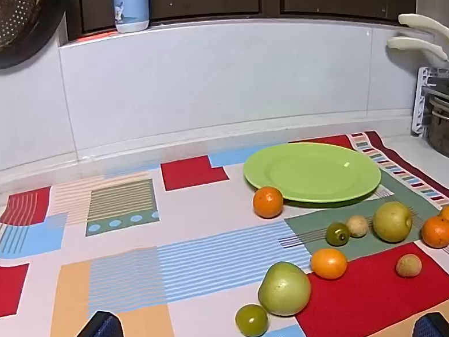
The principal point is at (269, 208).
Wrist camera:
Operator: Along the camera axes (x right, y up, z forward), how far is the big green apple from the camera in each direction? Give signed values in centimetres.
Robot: (1.5, -6.5, 30.3)
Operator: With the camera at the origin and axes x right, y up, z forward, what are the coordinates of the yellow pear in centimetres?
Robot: (14.8, -0.8, 39.8)
